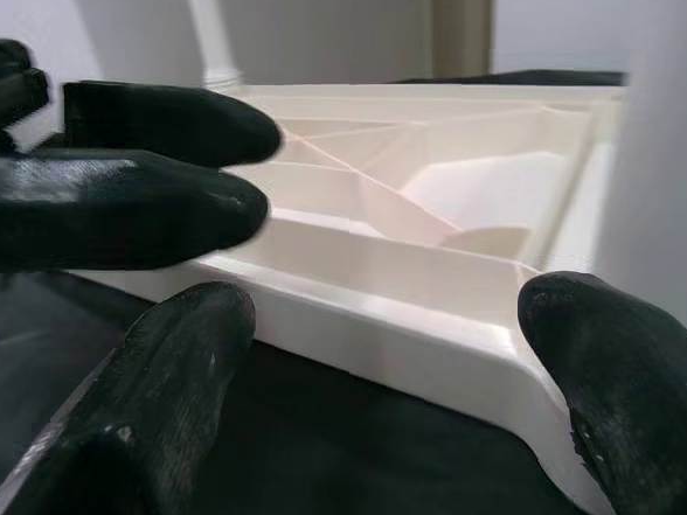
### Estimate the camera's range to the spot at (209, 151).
It's 157 mm away.

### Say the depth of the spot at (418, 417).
Somewhere near 151 mm.

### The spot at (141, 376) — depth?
Maybe 63 mm.

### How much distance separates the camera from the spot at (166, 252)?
Roughly 94 mm from the viewpoint.

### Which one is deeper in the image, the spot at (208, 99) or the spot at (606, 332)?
The spot at (208, 99).

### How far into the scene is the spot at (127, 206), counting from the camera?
Approximately 82 mm.

